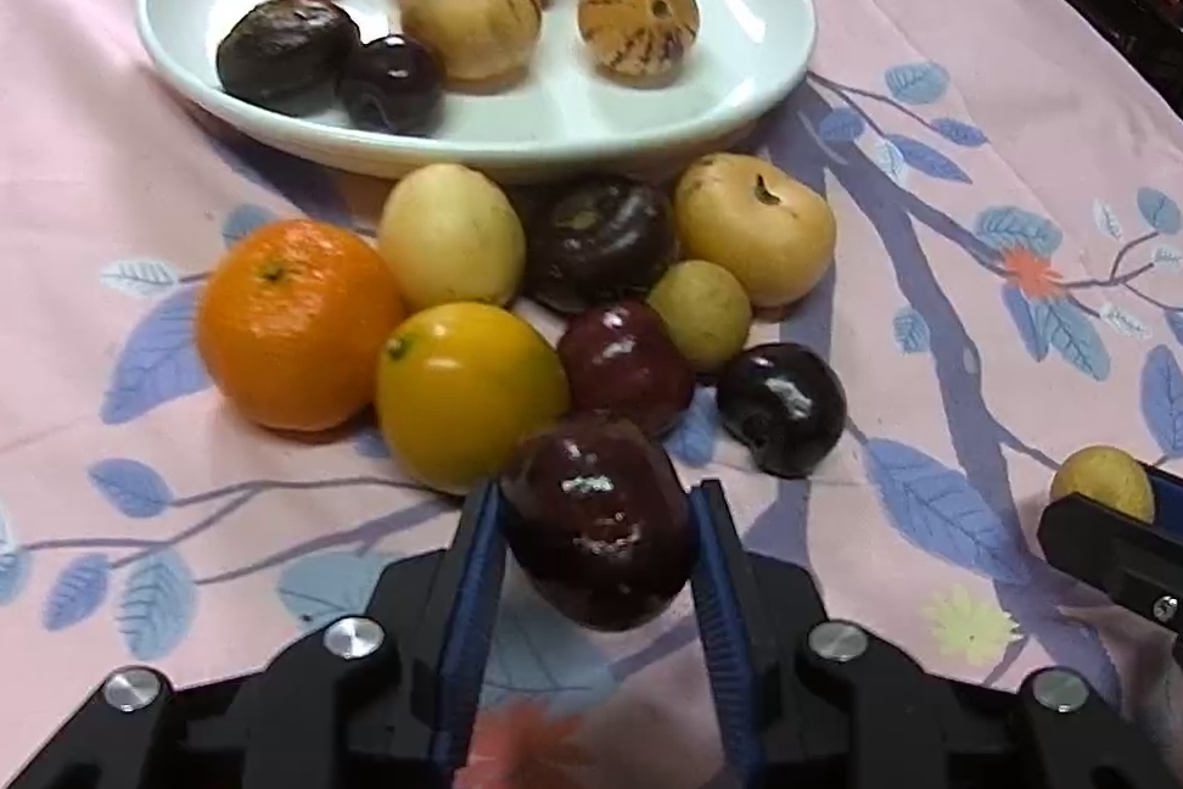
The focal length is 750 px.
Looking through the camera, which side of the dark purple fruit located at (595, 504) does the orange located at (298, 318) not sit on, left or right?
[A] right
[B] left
A
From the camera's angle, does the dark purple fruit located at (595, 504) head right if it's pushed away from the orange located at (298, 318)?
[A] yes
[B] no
A
